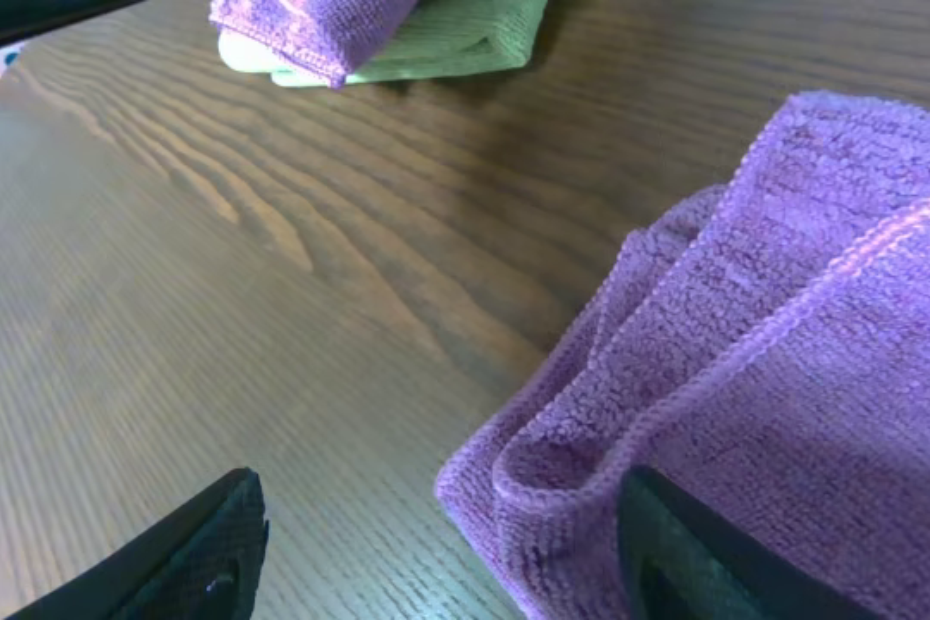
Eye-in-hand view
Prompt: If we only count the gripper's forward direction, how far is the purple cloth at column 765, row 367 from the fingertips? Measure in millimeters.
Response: Approx. 23 mm.

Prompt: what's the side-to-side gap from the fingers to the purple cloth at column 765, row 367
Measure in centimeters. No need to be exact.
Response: 7 cm right.

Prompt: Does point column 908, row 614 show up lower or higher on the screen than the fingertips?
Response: Lower.

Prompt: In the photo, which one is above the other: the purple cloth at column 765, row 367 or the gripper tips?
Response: The purple cloth at column 765, row 367.

